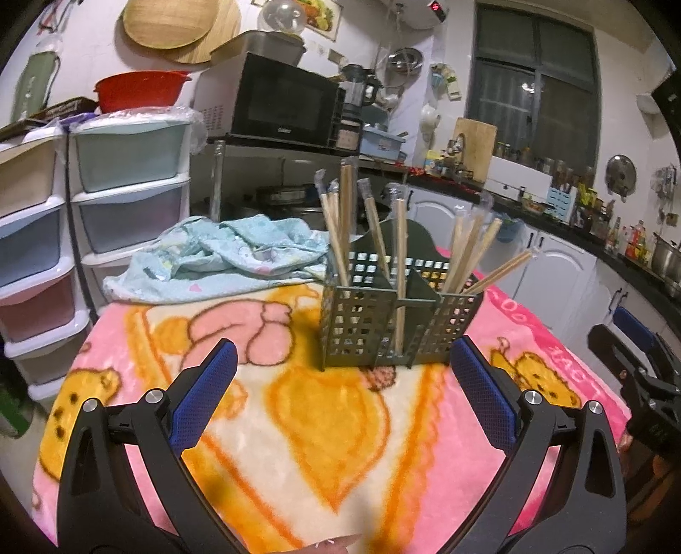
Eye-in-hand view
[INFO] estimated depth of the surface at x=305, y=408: 22.8 centimetres
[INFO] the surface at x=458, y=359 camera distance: 9.9 centimetres
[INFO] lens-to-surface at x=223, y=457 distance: 16.1 centimetres
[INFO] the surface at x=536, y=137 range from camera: 139.0 centimetres
